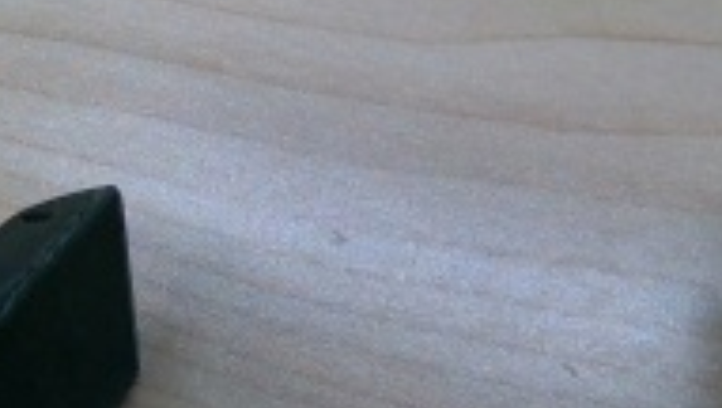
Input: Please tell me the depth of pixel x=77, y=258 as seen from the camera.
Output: 76 mm
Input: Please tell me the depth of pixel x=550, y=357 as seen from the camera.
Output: 100 mm
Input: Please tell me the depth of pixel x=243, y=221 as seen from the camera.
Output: 110 mm
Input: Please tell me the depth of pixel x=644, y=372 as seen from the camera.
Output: 99 mm
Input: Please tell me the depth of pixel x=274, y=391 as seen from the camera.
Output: 99 mm
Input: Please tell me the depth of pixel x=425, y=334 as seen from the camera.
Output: 102 mm
